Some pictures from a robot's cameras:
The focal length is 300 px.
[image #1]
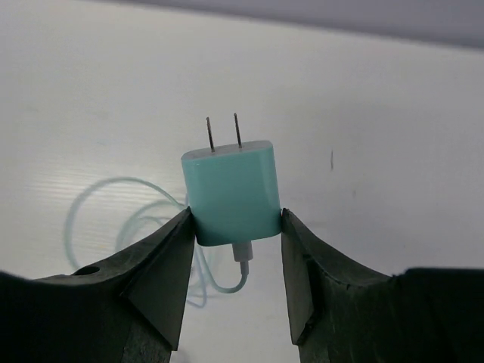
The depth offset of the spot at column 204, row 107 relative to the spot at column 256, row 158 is 23.1 centimetres.
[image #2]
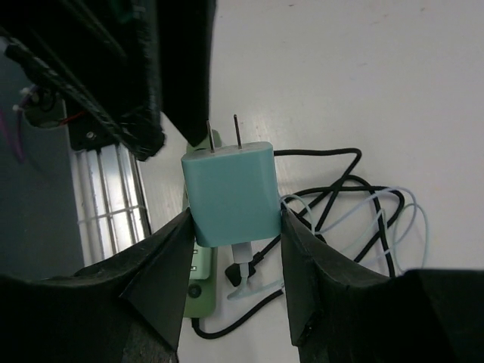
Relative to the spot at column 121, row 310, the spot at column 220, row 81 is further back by 41.8 centimetres.
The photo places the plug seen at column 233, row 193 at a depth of 13.3 centimetres.
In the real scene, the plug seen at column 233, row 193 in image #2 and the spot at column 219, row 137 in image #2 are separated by 31.9 centimetres, point to point.
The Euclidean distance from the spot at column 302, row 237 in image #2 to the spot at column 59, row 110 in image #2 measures 50.0 centimetres.
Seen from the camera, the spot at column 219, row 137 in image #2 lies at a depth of 44.3 centimetres.
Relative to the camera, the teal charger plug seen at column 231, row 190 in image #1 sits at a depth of 13.2 centimetres.
